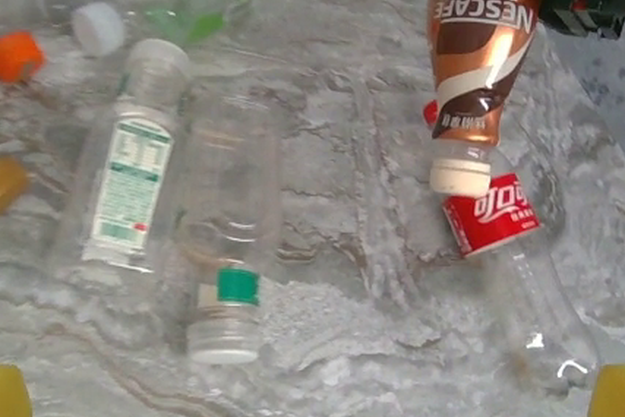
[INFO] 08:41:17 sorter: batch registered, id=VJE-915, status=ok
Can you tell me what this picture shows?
Several plastic drink bottles are lying on or held above a grey marbled surface.

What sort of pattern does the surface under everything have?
It has a marble-like pattern of wavy veins.

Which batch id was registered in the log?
VJE-915

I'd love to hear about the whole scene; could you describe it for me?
Clear plastic bottles lie on a grey, stone-patterned surface, some with green and white labels and one with a red label. A brown Nescafe bottle with a pale cap points downward at the upper right. Orange, white and green items are partly visible at the upper left, and yellow shapes poke in at the bottom corners.

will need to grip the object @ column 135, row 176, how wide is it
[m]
Around 0.051 metres

